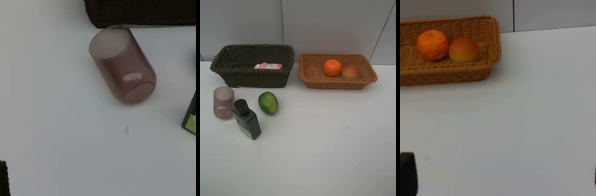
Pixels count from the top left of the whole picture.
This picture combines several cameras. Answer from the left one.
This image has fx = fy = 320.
### Determine the length of the cup at pixel 123,71. A rough figure will do.
Around 11 cm

### For my lab report, what is the width of the cup at pixel 123,71? A rough figure will do.
Around 6 cm

### i need the depth for the cup at pixel 123,71
A rough figure will do.
Around 41 cm

